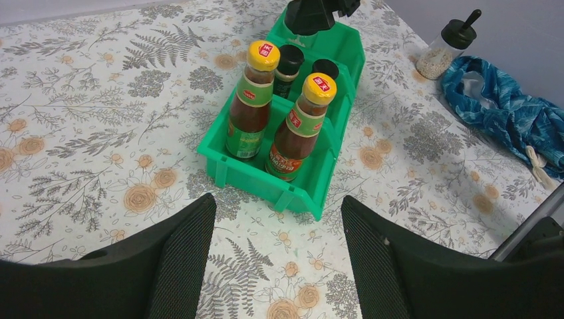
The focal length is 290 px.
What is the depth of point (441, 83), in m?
0.643
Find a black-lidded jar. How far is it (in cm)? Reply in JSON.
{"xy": [286, 72], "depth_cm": 42.7}
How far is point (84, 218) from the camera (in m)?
0.348
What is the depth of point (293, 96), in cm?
51.1
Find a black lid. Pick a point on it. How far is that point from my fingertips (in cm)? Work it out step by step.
Where the fingertips would meet: at (279, 198), depth ≈ 14.9 cm
Black lid: at (290, 53), depth ≈ 41.7 cm
Ahead = object depth - fingertip depth = 41.7 - 14.9 = 26.8 cm
Right of the fingertips ≈ 1.3 cm
Down from the fingertips ≈ -17.8 cm
Total distance = √(ahead² + right² + down²) = √(26.8² + 1.3² + (-17.8)²) = 32.2 cm
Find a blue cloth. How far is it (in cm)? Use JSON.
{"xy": [513, 116], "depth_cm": 53.2}
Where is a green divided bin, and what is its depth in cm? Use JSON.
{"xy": [298, 195], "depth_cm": 34.5}
